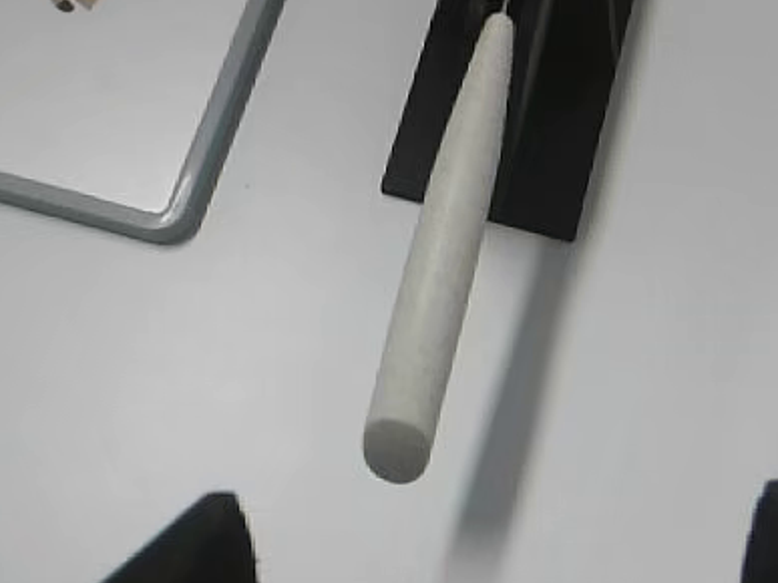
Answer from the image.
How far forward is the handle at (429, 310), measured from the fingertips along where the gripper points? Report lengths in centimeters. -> 13.6
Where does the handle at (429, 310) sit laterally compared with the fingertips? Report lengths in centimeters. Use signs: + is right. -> -1.7
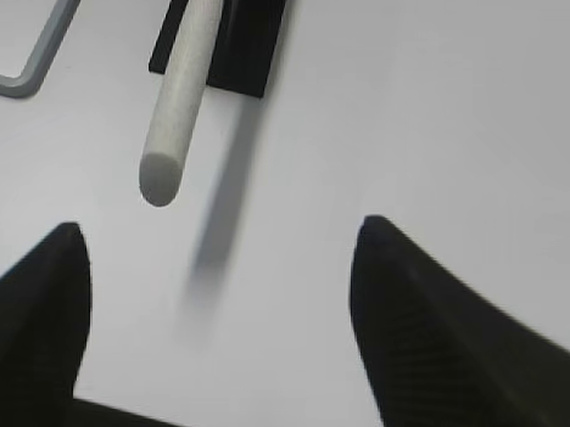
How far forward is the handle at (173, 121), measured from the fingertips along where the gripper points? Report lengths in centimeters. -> 13.1
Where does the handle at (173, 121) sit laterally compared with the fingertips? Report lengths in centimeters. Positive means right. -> -1.9
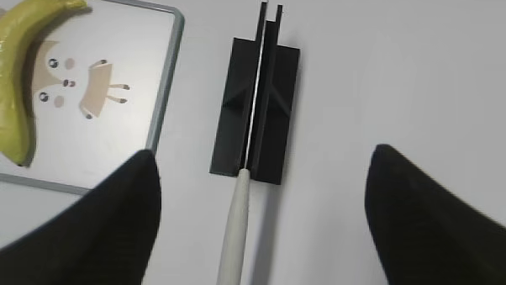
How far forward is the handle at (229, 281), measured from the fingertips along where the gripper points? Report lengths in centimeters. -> 13.5
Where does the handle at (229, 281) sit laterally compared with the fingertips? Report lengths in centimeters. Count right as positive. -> -2.7
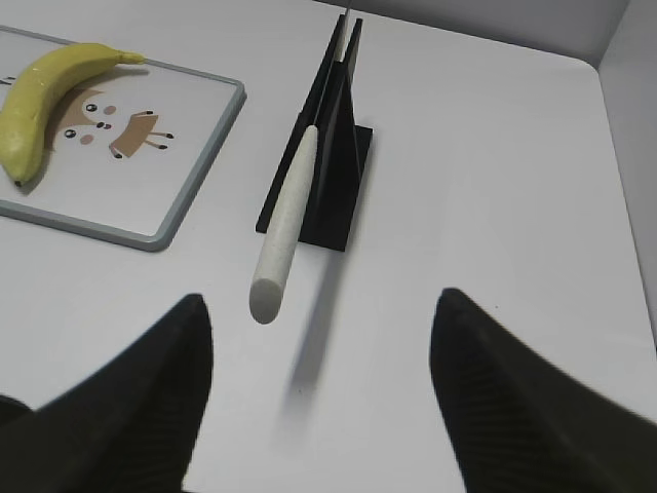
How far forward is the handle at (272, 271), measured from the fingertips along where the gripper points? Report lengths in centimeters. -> 13.9
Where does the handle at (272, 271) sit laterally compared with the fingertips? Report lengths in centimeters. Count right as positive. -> -2.6
